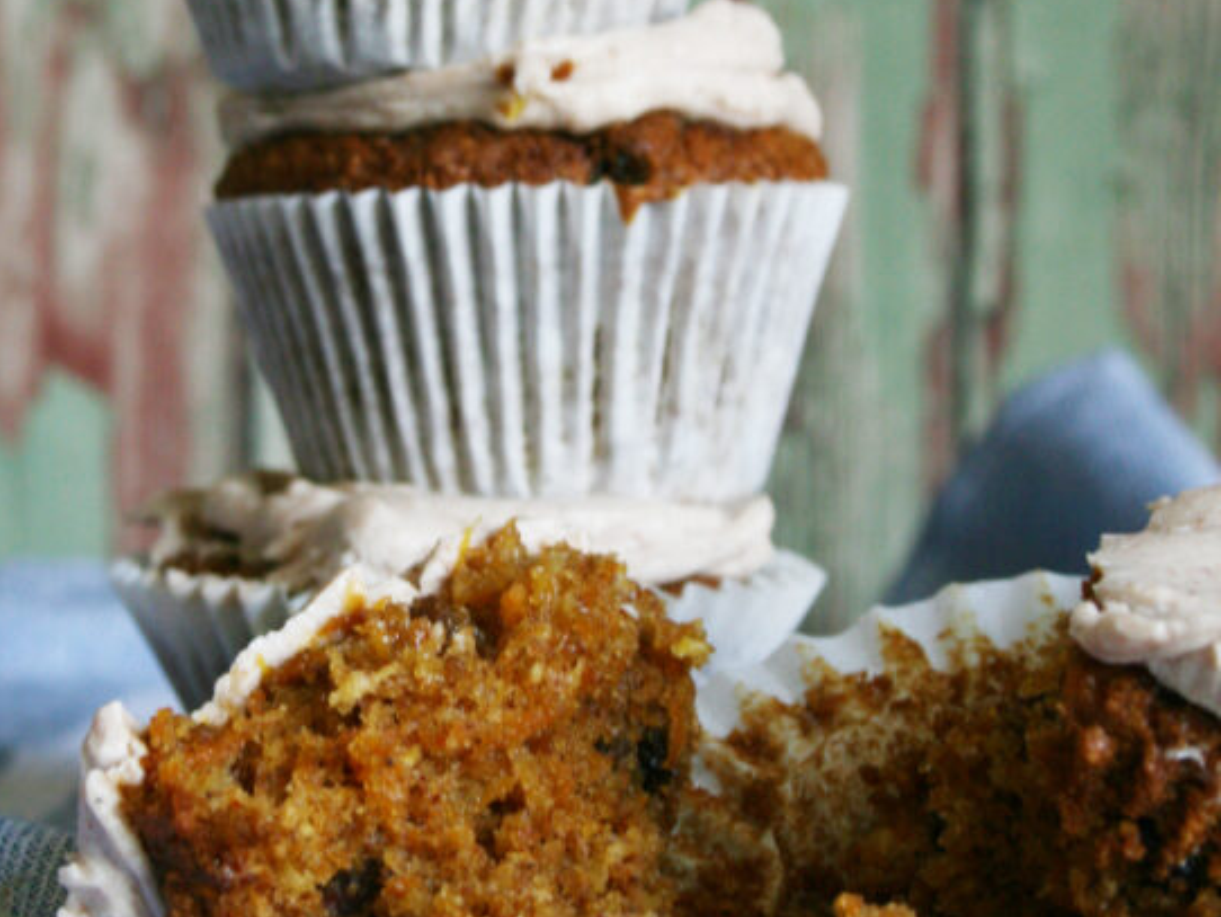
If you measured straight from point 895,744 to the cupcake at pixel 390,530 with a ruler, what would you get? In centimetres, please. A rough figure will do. About 7 cm.
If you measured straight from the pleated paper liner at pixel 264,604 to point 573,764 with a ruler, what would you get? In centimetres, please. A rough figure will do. About 6 cm.
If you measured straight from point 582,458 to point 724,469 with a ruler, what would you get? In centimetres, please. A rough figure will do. About 2 cm.
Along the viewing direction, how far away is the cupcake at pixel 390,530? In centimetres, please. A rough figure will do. About 37 cm.
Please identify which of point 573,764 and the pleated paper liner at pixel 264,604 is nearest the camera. Point 573,764.
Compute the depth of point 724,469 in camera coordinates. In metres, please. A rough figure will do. About 0.39 m.
